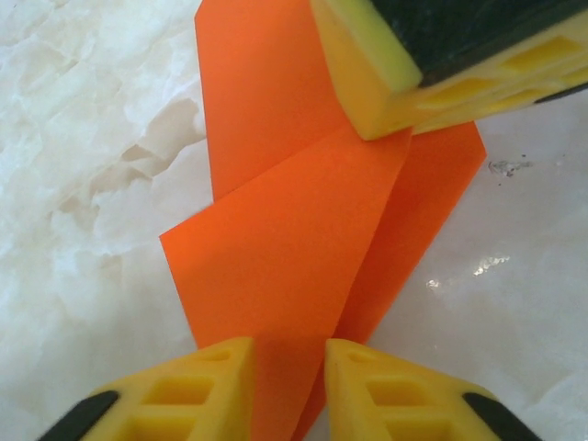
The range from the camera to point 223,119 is 14.7 cm.
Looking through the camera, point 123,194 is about 15.1 cm away.
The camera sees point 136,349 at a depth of 13.3 cm.
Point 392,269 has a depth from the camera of 11.6 cm.
